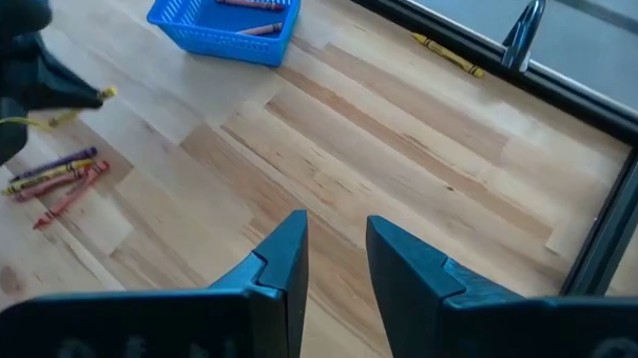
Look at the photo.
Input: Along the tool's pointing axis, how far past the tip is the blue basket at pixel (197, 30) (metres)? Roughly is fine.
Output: It's 0.28 m.
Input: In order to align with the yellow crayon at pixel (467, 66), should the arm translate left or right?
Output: Easy: right.
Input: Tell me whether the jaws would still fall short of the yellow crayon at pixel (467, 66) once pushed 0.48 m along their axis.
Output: No
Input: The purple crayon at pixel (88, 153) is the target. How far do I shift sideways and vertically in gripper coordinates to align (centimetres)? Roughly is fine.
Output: The gripper should go 25 cm left and 6 cm down.
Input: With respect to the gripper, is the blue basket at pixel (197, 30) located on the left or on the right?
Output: Left, judging by the image.
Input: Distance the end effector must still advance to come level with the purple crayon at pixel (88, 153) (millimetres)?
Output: Approximately 252 mm.
